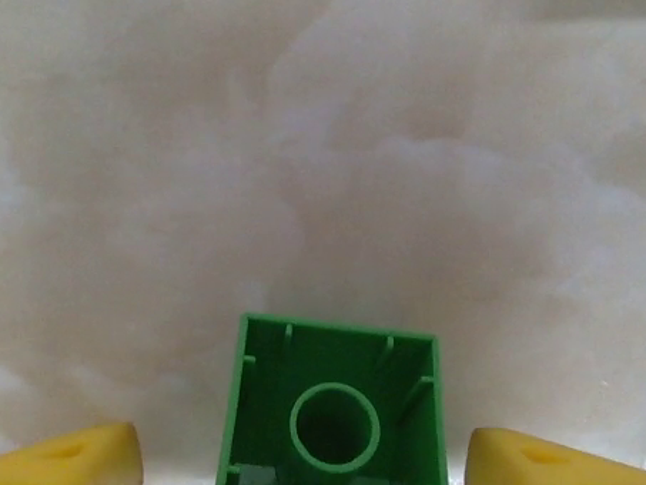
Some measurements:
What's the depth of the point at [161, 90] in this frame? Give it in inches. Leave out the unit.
3.6
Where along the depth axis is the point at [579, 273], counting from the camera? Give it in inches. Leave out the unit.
4.0
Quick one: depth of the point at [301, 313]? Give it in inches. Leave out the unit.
3.9
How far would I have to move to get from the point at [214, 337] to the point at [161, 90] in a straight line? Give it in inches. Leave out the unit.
1.7
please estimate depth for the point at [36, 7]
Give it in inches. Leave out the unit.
3.5
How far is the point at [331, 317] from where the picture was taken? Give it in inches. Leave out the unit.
3.9
